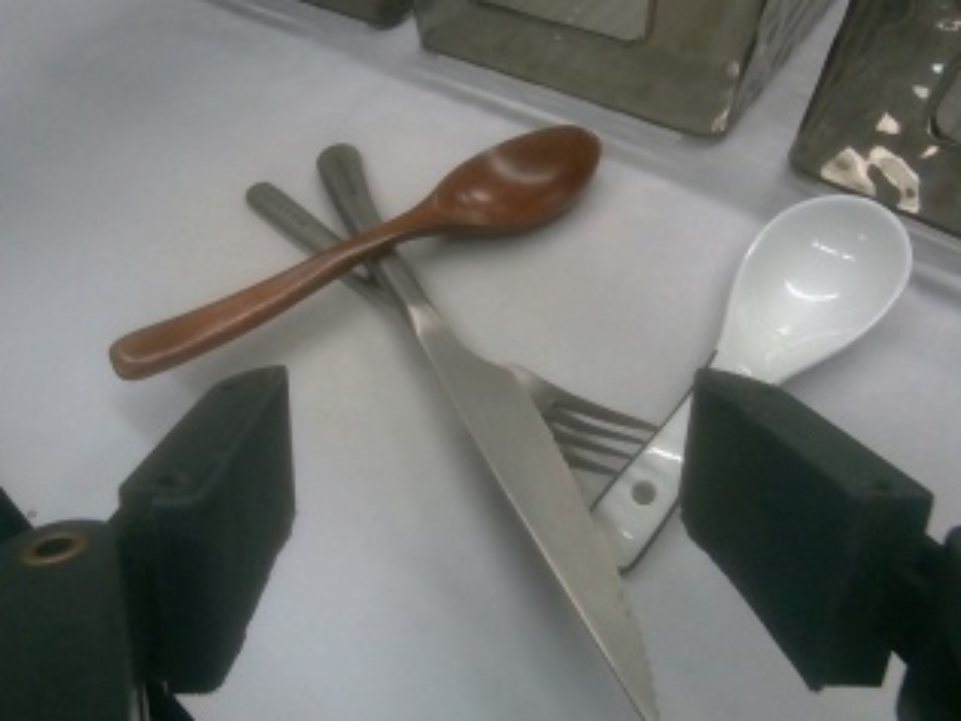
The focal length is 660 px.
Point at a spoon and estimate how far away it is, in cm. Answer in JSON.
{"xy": [521, 181], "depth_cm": 23.1}
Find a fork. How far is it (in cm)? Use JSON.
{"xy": [600, 436], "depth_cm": 19.0}
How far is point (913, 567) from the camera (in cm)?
6.6
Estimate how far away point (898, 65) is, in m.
0.190
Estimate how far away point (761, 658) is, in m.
0.155
